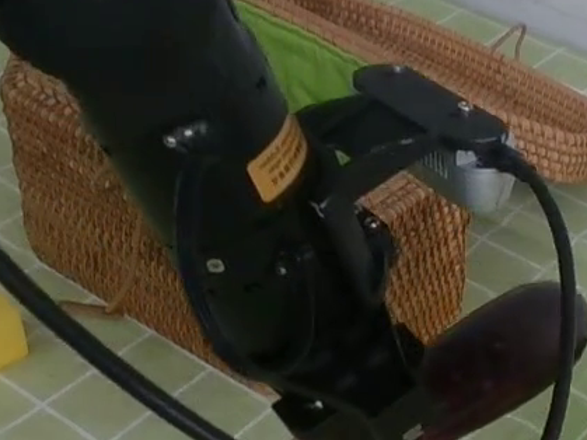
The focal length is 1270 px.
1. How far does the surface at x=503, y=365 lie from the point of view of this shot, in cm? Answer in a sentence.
The distance between the lens and the surface at x=503, y=365 is 48.2cm.
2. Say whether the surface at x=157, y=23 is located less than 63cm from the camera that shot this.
Yes.
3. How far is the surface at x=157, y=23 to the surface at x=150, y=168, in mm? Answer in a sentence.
The surface at x=157, y=23 and the surface at x=150, y=168 sit about 51mm from each other.
